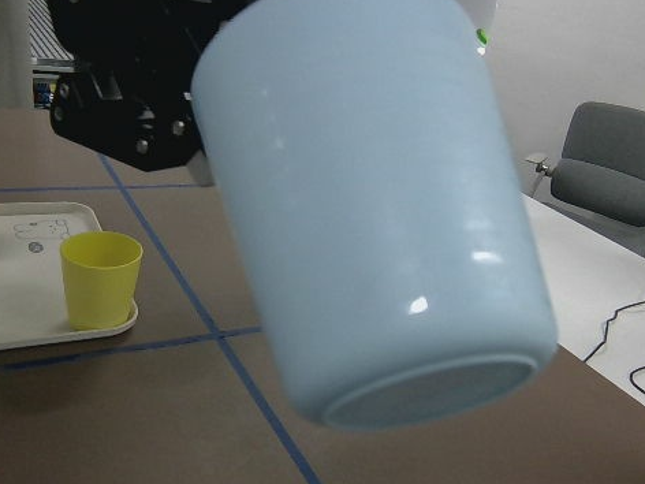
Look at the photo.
**From the camera's point of view, is pixel 380,207 more than 0.26 metres away?
(A) Yes
(B) No**
B

**Is it more than 0.21 metres from the camera to pixel 429,260?
(A) Yes
(B) No**
B

**Estimate depth: pixel 560,164.
(A) 2.675 metres
(B) 0.382 metres
(C) 0.731 metres
(D) 1.399 metres**
A

**Depth estimate for pixel 600,197, please.
(A) 1.593 metres
(B) 2.574 metres
(C) 0.610 metres
(D) 0.986 metres**
B

